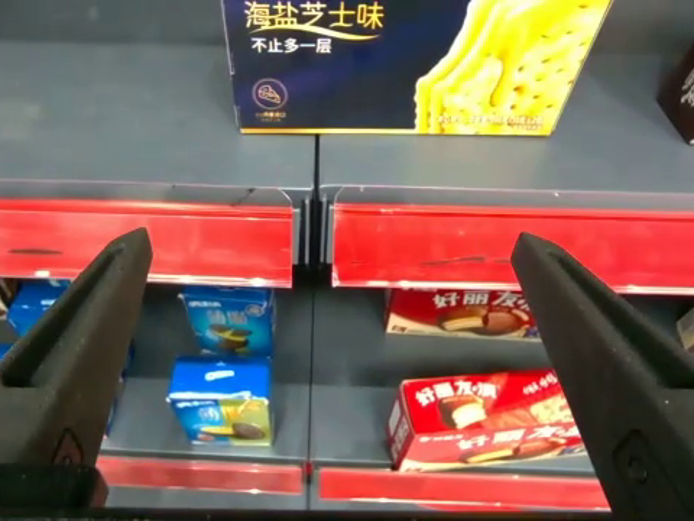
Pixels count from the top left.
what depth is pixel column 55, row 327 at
~8.1 centimeters
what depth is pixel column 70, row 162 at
~22.2 centimeters
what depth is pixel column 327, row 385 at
~53.9 centimeters
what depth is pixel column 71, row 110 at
~25.0 centimeters
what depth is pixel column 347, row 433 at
~51.0 centimeters
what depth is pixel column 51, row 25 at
~30.9 centimeters
